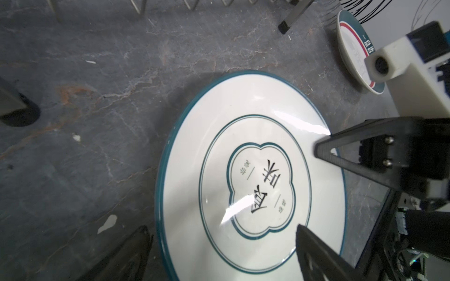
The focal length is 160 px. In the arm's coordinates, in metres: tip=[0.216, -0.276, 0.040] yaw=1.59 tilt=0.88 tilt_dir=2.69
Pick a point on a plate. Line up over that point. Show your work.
Plate: at (244, 183)
Going straight down, the gripper lands at: (202, 225)
Offset right in the image ≈ 0.041 m
Offset up in the image ≈ 0.030 m
Image right, in the arm's axes = (cos(yaw), sin(yaw)) = (cos(1.59), sin(1.59)) = (-0.019, 1.000)
Image up, in the arm's axes = (-sin(yaw), cos(yaw)) = (-1.000, -0.019)
Move = offset right * image right + offset up * image up = 0.041 * (-0.019, 1.000) + 0.030 * (-1.000, -0.019) = (-0.031, 0.040) m
Goal = tip + move = (0.216, -0.276) + (-0.031, 0.040) = (0.185, -0.236) m
Distance to move = sqrt((-0.031)^2 + 0.040^2) = 0.051 m
Lined up to begin with (within 0.02 m)? 0.051 >= 0.02, so no
